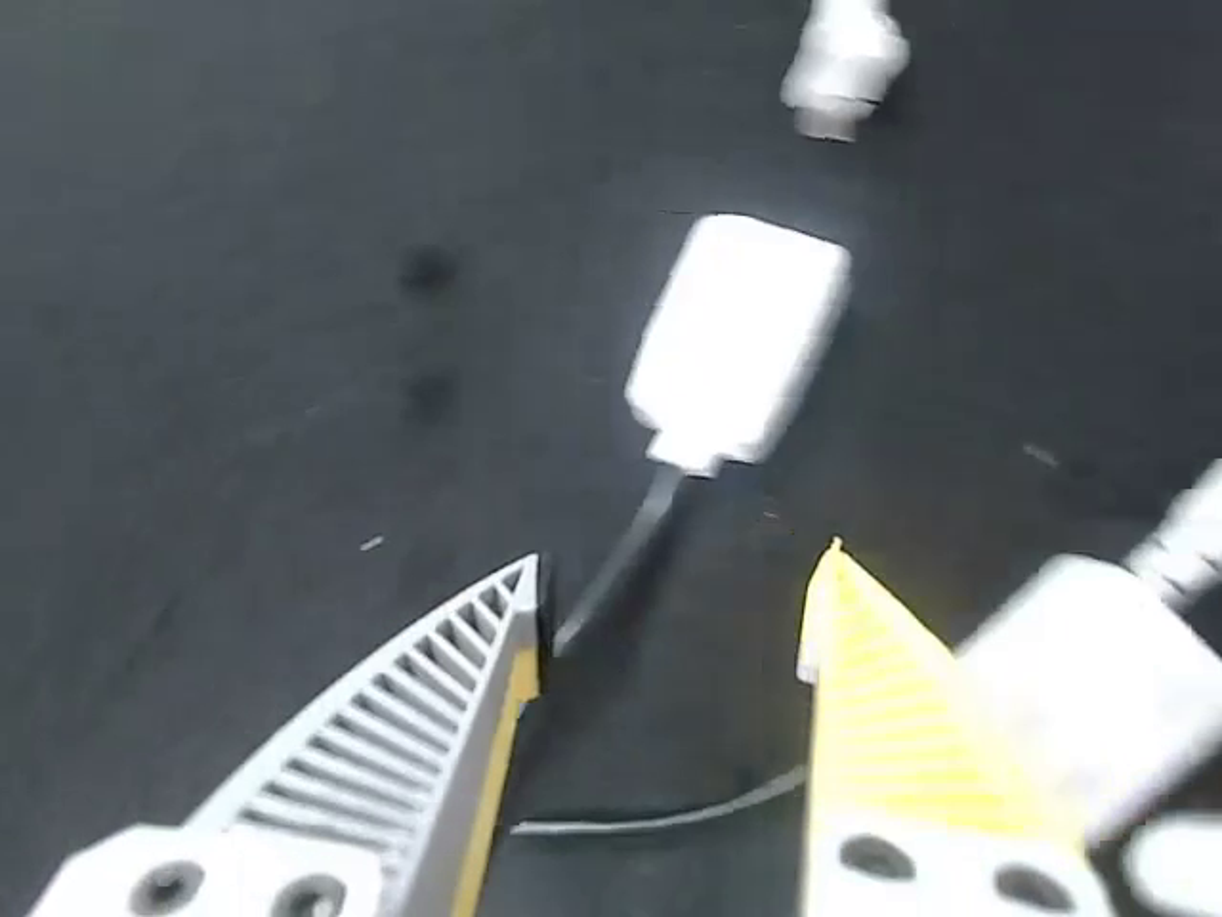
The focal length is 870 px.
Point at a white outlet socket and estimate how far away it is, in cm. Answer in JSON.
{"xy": [736, 344], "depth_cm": 18.2}
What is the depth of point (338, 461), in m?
0.218
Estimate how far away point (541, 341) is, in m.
0.215
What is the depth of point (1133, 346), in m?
0.181
